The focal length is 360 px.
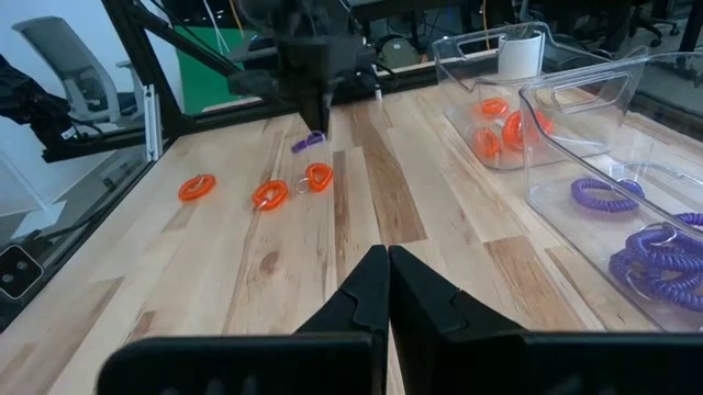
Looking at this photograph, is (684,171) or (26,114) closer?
(684,171)

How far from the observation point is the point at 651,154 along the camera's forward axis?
384 millimetres

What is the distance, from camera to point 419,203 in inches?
15.34

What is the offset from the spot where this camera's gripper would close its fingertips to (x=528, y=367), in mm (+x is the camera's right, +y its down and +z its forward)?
(7, -1, -73)

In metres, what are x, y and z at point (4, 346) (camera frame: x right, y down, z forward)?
(-0.316, 0.132, 0.319)

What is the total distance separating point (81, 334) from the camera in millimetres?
314

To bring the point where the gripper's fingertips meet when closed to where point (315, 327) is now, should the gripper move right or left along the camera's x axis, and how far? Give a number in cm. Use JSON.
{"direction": "left", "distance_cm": 1.7}

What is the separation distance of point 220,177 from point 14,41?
2876mm

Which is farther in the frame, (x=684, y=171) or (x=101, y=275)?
(x=101, y=275)

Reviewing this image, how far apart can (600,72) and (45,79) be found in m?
3.291

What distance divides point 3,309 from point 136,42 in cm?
49.9

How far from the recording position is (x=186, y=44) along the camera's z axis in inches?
27.10

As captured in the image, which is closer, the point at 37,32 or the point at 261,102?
the point at 261,102

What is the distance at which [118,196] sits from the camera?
1.778 feet

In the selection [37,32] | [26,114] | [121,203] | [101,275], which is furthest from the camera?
[37,32]

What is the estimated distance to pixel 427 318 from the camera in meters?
0.066

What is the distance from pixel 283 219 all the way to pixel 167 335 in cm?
16.5

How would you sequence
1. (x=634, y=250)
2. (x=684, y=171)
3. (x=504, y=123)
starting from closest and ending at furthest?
1. (x=634, y=250)
2. (x=684, y=171)
3. (x=504, y=123)

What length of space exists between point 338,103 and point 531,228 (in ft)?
1.665

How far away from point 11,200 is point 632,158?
10.855 ft

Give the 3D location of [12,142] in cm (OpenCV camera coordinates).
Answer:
(-225.1, -37.3, 231.4)

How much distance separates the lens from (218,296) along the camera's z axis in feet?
1.062

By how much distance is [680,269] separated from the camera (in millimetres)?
223

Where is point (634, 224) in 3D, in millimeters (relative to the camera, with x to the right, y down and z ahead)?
(238, 22, 303)

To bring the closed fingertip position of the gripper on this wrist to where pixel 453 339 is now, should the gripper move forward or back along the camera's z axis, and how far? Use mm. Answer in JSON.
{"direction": "back", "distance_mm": 52}

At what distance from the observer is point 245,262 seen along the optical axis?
0.358 metres

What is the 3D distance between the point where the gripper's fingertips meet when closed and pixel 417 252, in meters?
0.222
